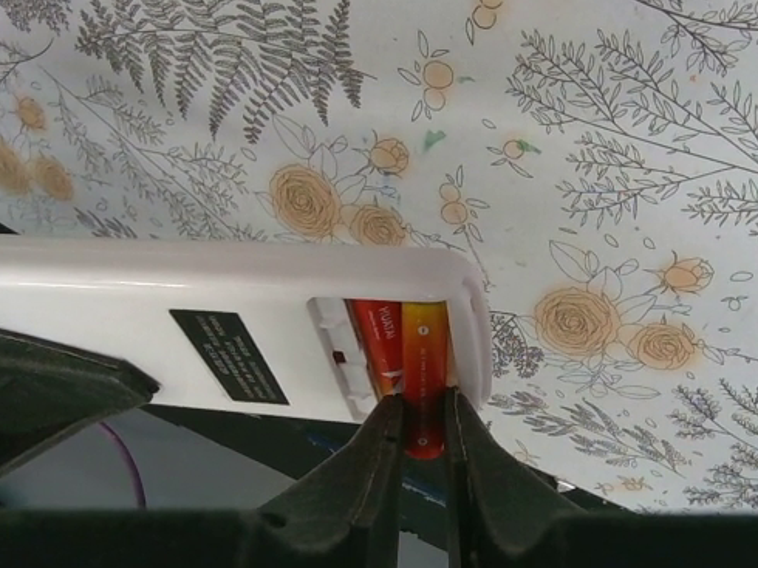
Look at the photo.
* **distance from fingertips to the red-orange battery at (424,321):** 31mm
